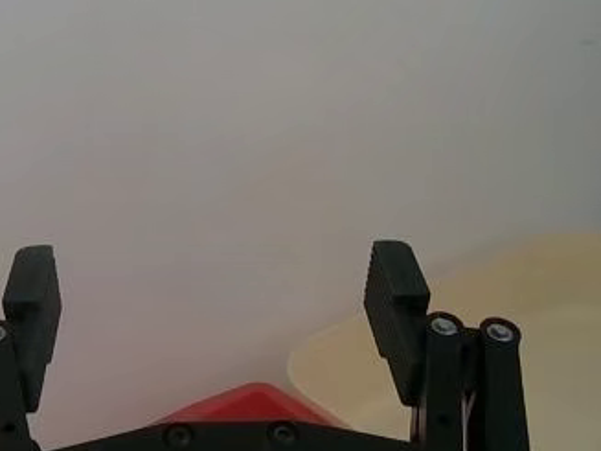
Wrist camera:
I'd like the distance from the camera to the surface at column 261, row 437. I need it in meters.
0.120 m.
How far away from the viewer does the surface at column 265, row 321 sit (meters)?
0.567 m.
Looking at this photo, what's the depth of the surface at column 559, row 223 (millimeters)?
734 mm.
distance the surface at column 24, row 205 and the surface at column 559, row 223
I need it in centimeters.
51.8 cm.
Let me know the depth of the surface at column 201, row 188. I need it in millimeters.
492 mm.
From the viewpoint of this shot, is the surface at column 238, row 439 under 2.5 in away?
Nope.
